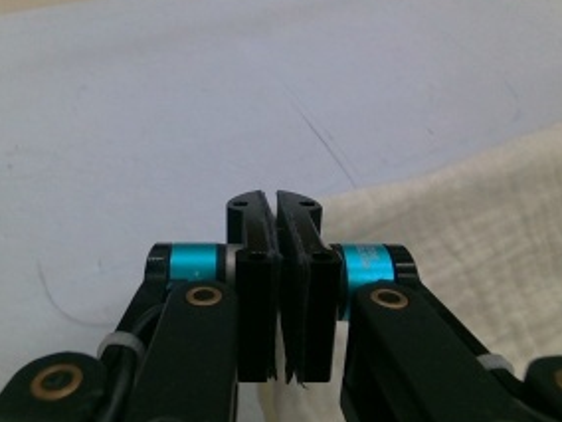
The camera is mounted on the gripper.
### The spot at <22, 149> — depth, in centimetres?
19 cm

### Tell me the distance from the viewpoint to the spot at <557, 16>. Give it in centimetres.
34 cm

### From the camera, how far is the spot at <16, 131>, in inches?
8 in

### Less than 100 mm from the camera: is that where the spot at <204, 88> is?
No

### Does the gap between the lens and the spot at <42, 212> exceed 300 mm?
No

